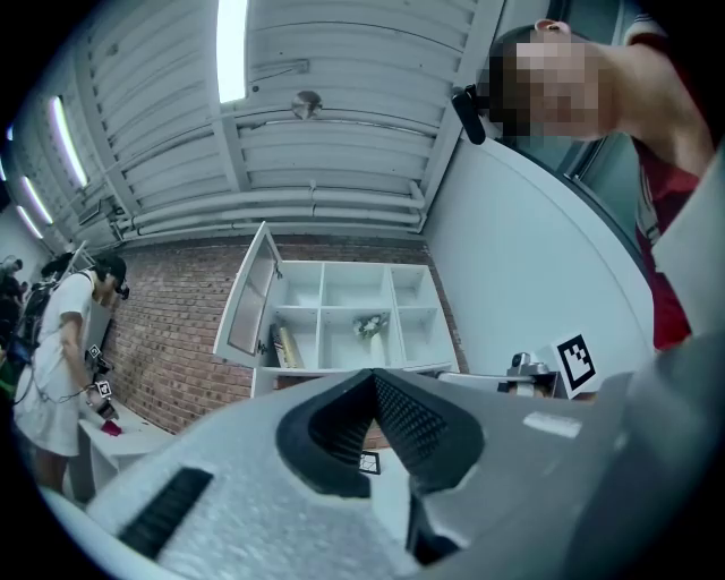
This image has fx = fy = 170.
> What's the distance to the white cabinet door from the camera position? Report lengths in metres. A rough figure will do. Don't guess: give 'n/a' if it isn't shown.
0.66
